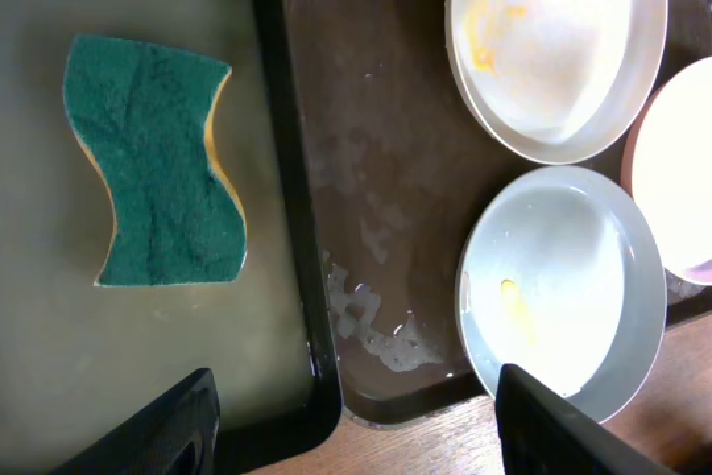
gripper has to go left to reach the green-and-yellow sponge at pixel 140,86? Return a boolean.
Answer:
True
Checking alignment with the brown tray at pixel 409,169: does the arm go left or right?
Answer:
Right
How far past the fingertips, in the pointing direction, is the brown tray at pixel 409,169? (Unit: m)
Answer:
Approximately 0.202 metres
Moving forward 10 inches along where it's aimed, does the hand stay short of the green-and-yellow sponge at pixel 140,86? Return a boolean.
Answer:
False
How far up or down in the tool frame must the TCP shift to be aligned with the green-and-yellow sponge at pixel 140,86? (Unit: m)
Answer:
0.049 metres up
